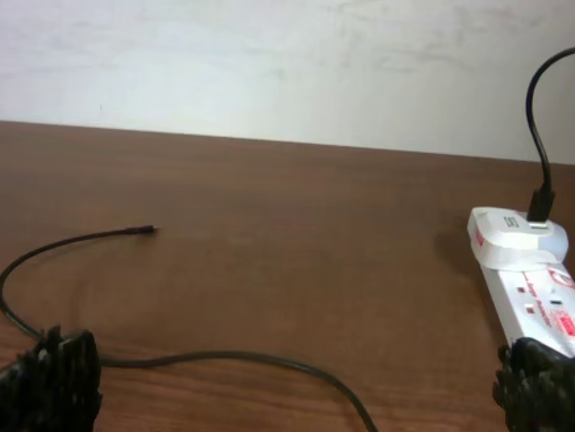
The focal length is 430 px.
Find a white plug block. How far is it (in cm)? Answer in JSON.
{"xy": [545, 312], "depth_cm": 31.0}
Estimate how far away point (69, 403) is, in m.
0.083
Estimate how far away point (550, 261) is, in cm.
34.7
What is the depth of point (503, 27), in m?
0.528
